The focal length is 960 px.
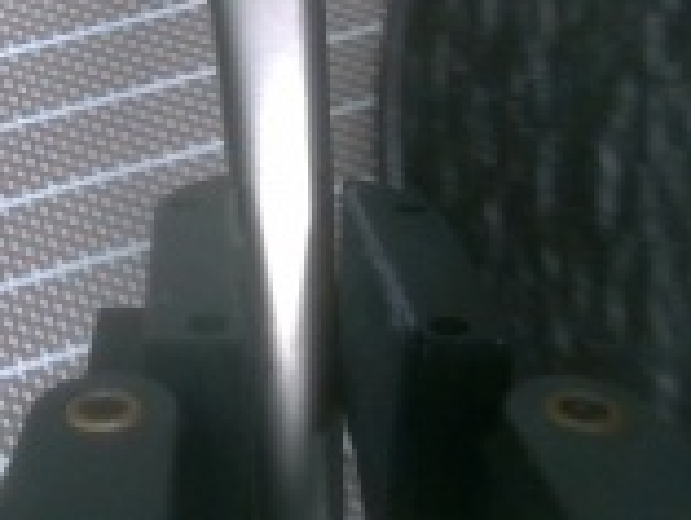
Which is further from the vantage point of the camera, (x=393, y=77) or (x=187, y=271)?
(x=393, y=77)

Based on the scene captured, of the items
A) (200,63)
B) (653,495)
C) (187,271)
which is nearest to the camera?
(653,495)

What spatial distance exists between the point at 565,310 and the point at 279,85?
0.209 ft

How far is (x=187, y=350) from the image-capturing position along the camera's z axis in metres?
0.08

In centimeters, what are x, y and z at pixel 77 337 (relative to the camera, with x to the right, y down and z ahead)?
(-4.1, 1.2, 14.1)

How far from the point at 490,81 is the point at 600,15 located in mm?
25

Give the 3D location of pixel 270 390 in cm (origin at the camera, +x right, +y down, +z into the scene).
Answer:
(-0.8, 1.2, 9.3)

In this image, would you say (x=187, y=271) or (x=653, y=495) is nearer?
(x=653, y=495)

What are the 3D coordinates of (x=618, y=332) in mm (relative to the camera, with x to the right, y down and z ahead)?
(38, 10, 146)

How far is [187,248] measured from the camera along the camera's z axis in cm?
9.1

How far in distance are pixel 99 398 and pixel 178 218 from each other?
0.03 metres

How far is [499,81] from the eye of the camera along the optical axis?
0.480 feet

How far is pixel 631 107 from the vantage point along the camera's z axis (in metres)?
0.16

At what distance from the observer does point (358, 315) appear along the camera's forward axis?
9.2 centimetres

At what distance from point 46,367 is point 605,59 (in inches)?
3.89

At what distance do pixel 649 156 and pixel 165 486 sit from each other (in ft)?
0.37

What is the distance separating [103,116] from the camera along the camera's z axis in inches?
5.88

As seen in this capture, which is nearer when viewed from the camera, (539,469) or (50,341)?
(539,469)

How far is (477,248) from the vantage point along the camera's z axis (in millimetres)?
138

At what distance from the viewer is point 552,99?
0.494 feet

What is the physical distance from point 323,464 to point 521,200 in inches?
2.50

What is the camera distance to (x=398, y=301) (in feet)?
0.27

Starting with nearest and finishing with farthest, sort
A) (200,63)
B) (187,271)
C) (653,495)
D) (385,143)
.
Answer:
(653,495) → (187,271) → (385,143) → (200,63)
